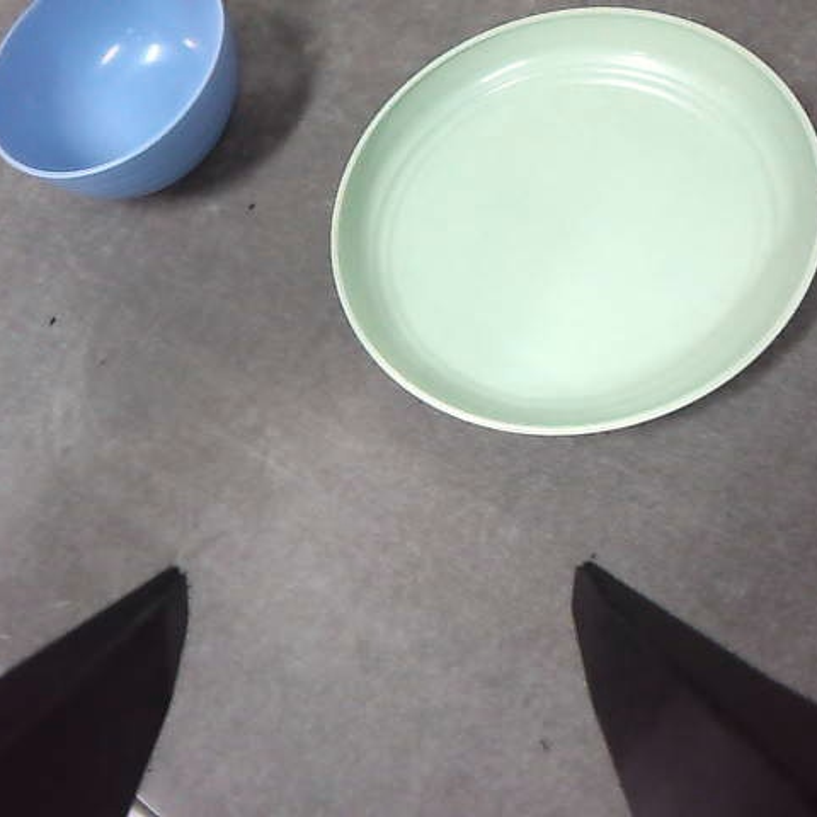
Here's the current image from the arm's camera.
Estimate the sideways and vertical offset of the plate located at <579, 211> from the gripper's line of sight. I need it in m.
0.088 metres to the right and 0.029 metres up, roughly.
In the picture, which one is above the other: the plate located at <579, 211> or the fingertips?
In the picture, the plate located at <579, 211> is above the fingertips.
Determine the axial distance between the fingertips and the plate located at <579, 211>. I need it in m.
The plate located at <579, 211> is 0.246 metres ahead.
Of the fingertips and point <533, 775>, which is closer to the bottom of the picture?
Point <533, 775> is closer to the bottom edge than the fingertips.
